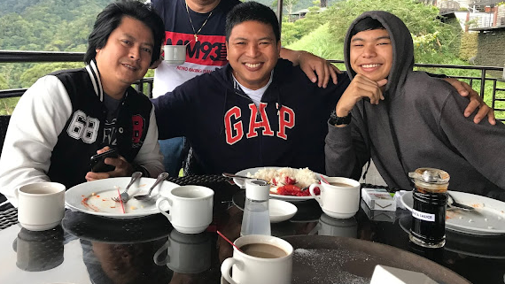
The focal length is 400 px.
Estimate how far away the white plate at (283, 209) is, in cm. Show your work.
Opposite edges: (268, 210), (297, 210)
Real size parallel to the image plane ≈ 7.9 cm
Apparent size = 297 − 268 = 29 px
Distance = focal length × real size / apparent size = 400 × 7.9 / 29 = 109.0 cm
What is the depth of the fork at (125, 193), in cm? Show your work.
Opposite edges: (141, 172), (118, 202)
Real size parallel to the image plane ≈ 11.4 cm
Apparent size = √((141 − 118)² + (202 − 172)²) = 38 px
Distance = focal length × real size / apparent size = 400 × 11.4 / 38 = 120.0 cm
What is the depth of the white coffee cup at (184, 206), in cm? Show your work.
Opposite edges: (155, 204), (213, 204)
Real size parallel to the image plane ≈ 14.1 cm
Apparent size = 213 − 155 = 58 px
Distance = focal length × real size / apparent size = 400 × 14.1 / 58 = 97.2 cm
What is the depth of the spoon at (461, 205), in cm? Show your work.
Opposite edges: (447, 194), (473, 210)
Real size parallel to the image plane ≈ 9.3 cm
Apparent size = √((473 − 447)² + (210 − 194)²) = 31 px
Distance = focal length × real size / apparent size = 400 × 9.3 / 31 = 120.0 cm
